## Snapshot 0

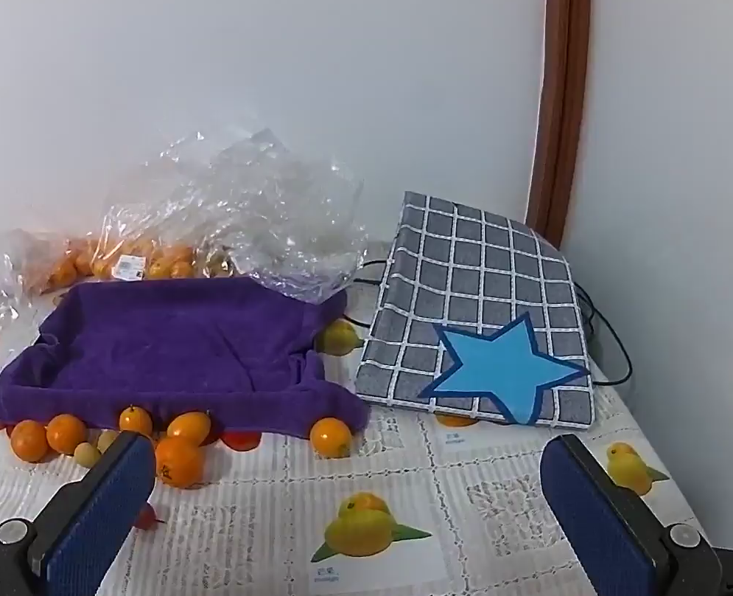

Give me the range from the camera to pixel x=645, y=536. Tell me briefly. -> Approximately 6 centimetres.
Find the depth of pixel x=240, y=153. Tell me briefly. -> Close to 62 centimetres.
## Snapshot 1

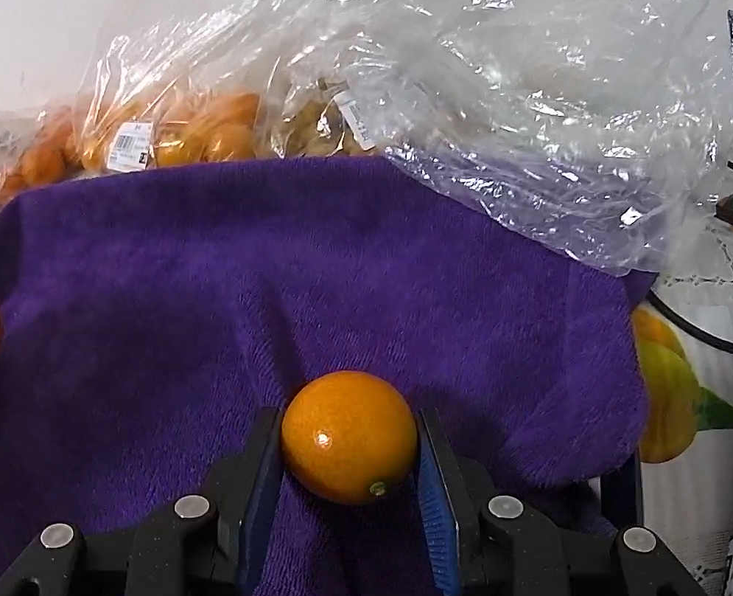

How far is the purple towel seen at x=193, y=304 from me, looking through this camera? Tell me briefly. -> Close to 18 centimetres.
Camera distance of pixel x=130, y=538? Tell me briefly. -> I'd say 7 centimetres.
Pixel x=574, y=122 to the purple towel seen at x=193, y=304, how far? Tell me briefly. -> Looks like 18 centimetres.
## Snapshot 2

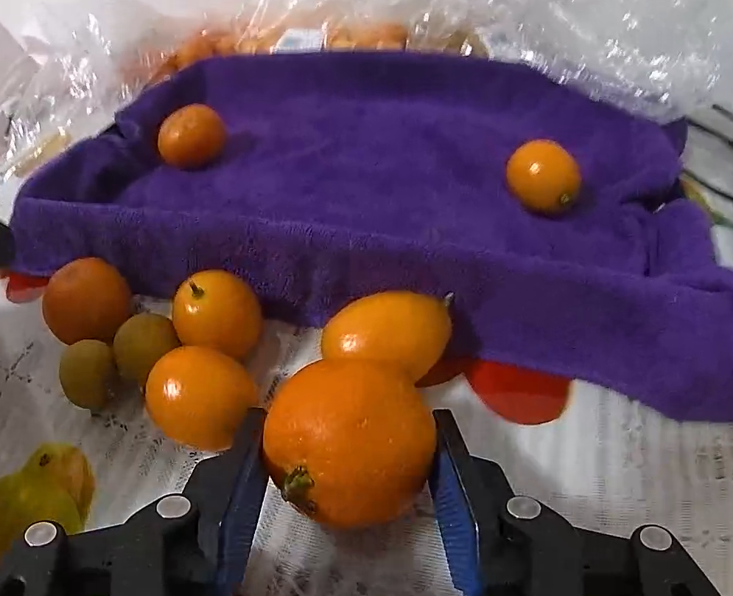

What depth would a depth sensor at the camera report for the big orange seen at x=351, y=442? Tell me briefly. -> Maybe 9 centimetres.
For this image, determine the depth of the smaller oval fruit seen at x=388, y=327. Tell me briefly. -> The smaller oval fruit seen at x=388, y=327 sits about 13 centimetres away.
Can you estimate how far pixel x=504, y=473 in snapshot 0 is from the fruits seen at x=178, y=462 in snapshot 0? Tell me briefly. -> Best guess: 27 centimetres.
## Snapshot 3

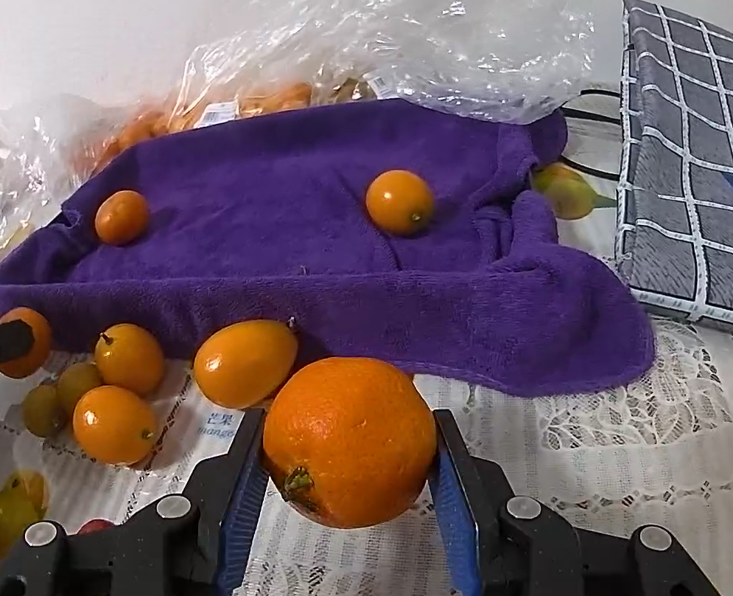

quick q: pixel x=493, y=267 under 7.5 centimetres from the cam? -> No.
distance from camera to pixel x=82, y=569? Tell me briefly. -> Close to 6 centimetres.
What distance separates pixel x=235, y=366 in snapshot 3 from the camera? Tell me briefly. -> 16 centimetres.
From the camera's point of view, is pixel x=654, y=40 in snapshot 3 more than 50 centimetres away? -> No.
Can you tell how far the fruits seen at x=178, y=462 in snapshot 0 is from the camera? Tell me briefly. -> Approximately 32 centimetres.
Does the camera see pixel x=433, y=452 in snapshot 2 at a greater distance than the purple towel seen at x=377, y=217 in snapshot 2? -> No.
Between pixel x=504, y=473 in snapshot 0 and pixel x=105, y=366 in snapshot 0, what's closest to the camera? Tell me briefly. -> Pretty sure it's pixel x=504, y=473 in snapshot 0.
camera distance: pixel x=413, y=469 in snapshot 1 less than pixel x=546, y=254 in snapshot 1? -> Yes.
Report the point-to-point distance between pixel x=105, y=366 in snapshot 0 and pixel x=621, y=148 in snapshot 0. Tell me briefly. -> That's roughly 71 centimetres.
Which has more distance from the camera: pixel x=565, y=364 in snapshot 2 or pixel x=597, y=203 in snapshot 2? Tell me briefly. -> Pixel x=597, y=203 in snapshot 2, by depth.
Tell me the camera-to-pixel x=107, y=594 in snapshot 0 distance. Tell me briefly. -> It's about 24 centimetres away.
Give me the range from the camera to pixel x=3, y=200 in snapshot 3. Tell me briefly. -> Somewhere near 36 centimetres.
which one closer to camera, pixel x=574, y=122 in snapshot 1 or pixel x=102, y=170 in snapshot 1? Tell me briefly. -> Pixel x=574, y=122 in snapshot 1 is closer.
